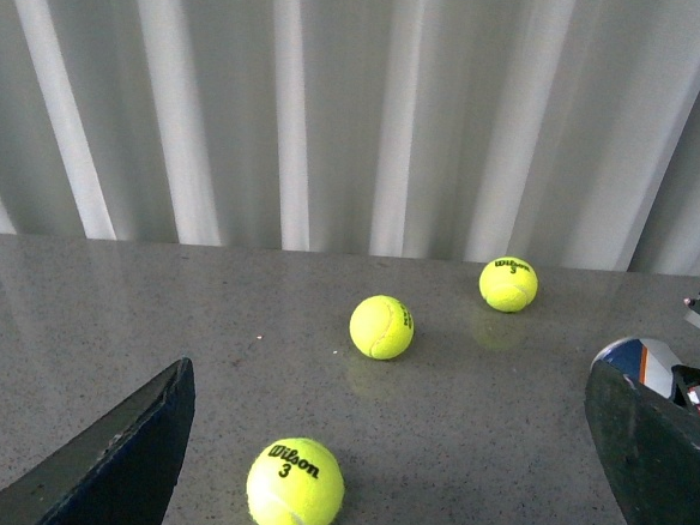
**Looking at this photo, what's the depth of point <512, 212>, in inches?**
26.4 inches

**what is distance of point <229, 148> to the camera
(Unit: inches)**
25.7 inches

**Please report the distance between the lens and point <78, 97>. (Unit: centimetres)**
58.9 centimetres

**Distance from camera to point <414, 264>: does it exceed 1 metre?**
no

